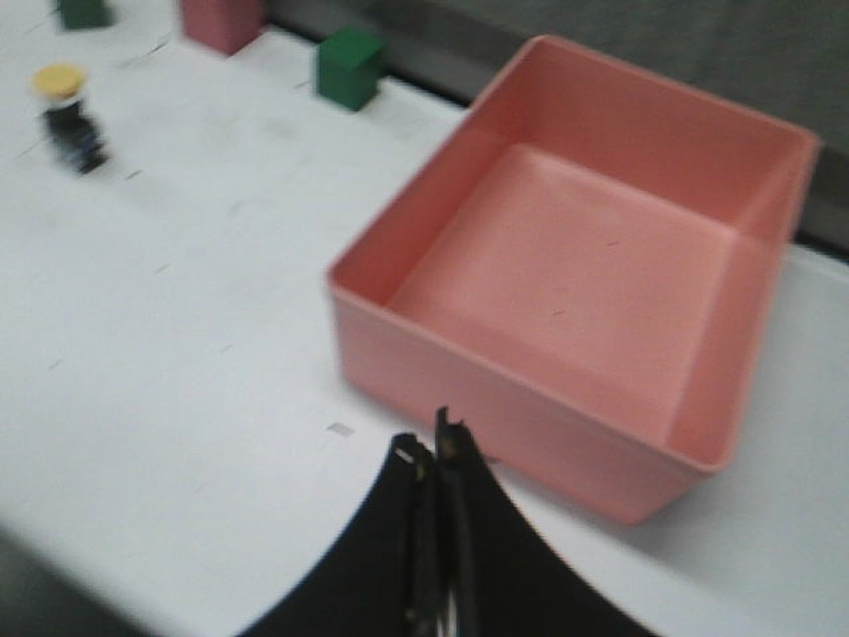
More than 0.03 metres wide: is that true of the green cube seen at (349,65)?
yes
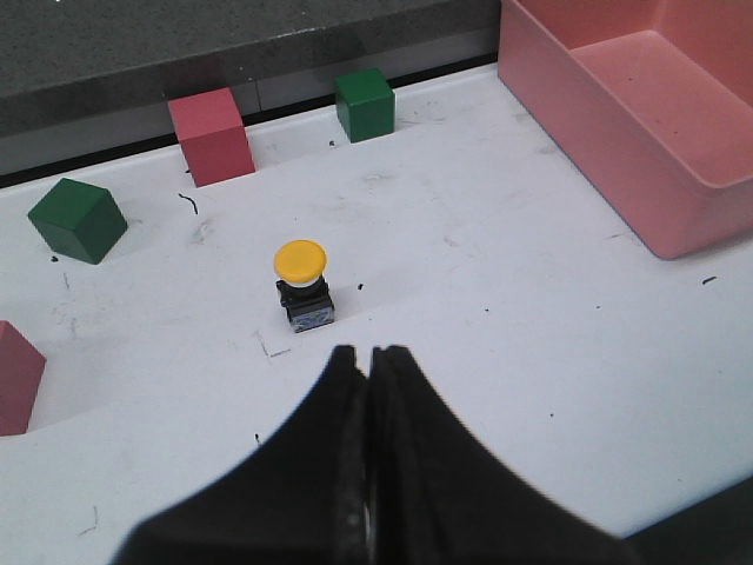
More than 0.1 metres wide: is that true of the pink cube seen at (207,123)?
no
